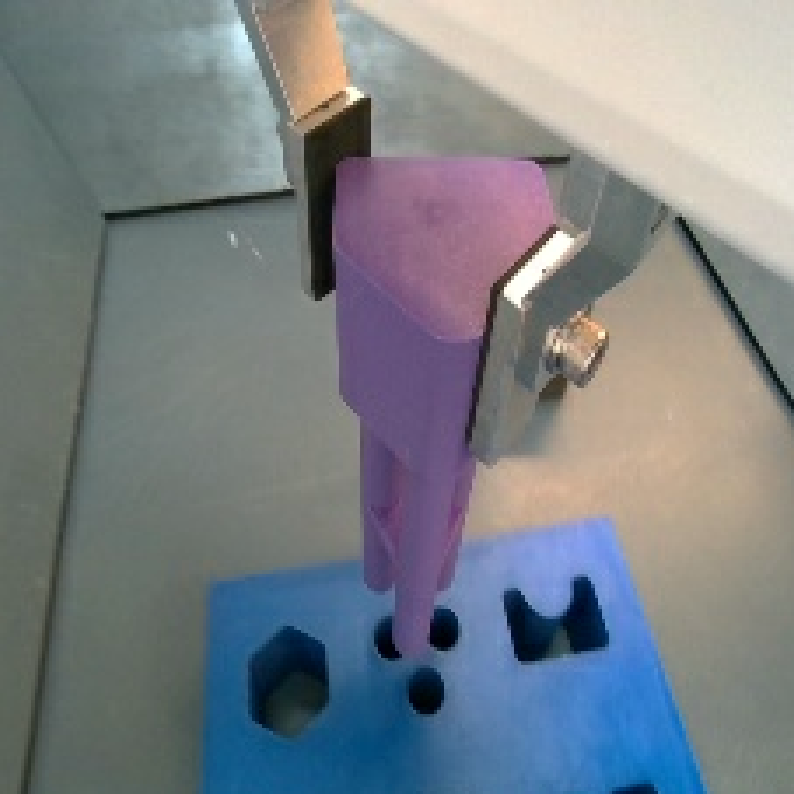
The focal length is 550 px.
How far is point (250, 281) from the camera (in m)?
0.48
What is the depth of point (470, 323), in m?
0.13
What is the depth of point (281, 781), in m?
0.25
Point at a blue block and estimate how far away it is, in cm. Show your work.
Position in the image: (540, 715)
Edge pixels: (208, 708), (673, 708)
Size in the image = 673 - 208 = 465 px
Real size ≈ 22.7 cm
Distance from the camera = focal length * real size / size in the image = 550 * 22.7 / 465 = 26.8 cm
